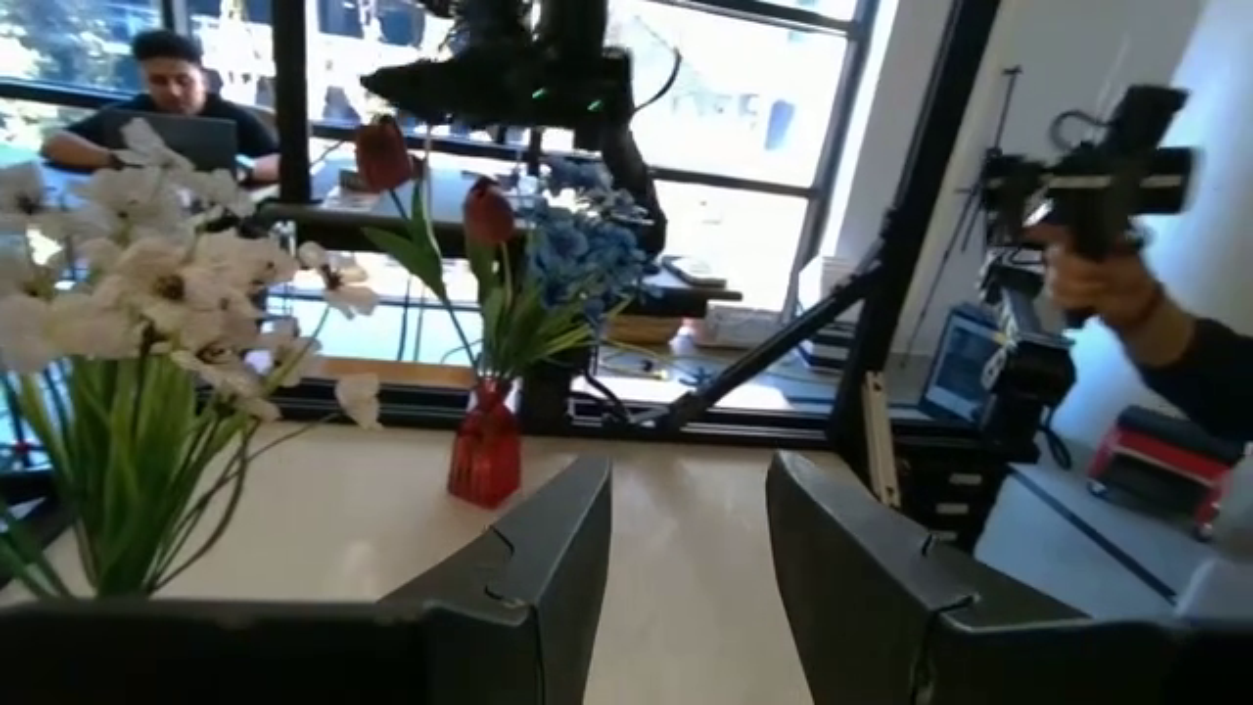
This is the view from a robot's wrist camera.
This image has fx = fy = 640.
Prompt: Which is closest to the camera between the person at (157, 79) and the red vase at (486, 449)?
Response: the red vase

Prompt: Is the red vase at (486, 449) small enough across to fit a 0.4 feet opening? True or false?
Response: true

